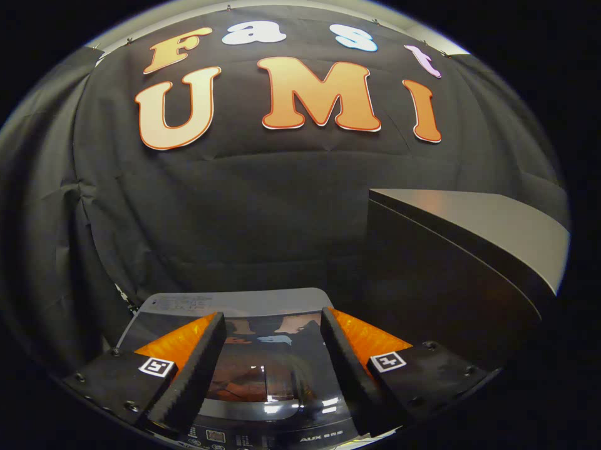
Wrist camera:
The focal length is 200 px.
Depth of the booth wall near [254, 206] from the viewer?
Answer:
Depth: 553 millimetres.
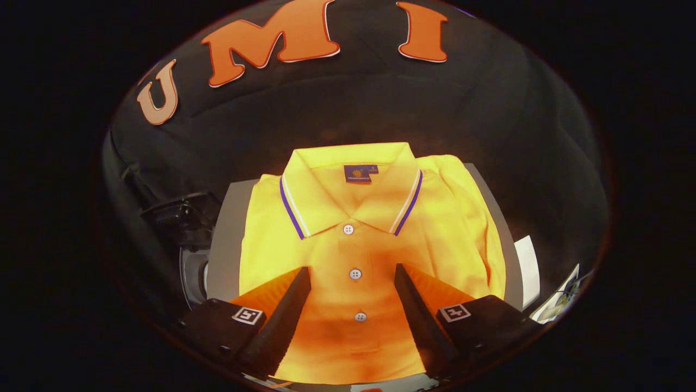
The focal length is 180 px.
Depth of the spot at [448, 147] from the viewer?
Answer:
Depth: 662 millimetres.
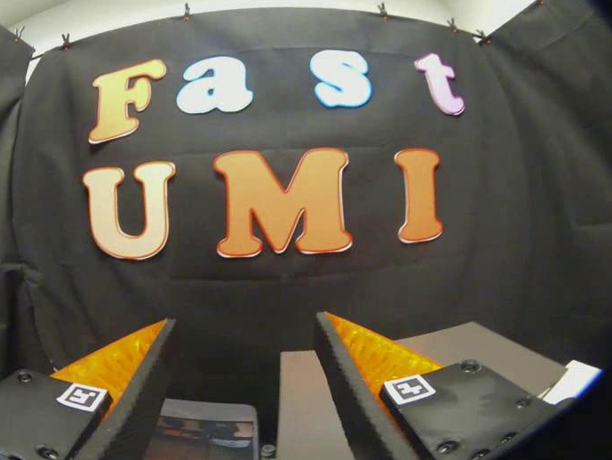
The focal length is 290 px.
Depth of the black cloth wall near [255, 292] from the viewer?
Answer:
Depth: 754 millimetres.
